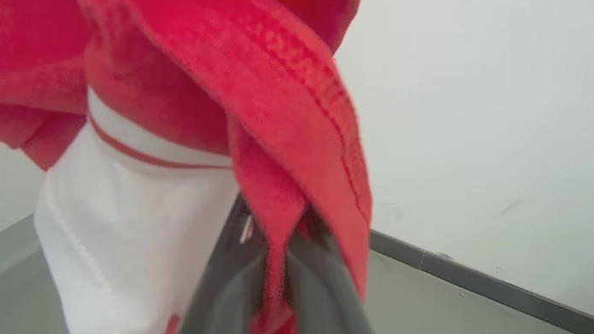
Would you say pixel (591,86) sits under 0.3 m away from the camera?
No
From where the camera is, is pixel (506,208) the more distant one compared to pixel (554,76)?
Yes
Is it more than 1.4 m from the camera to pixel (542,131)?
No
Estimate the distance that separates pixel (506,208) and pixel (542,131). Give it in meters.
0.132 m
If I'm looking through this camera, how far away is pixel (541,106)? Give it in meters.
0.622 m
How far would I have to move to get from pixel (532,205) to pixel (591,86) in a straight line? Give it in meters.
0.185 m
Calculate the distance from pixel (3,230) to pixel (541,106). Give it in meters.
0.868 m
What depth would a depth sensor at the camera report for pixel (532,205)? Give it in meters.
0.675 m
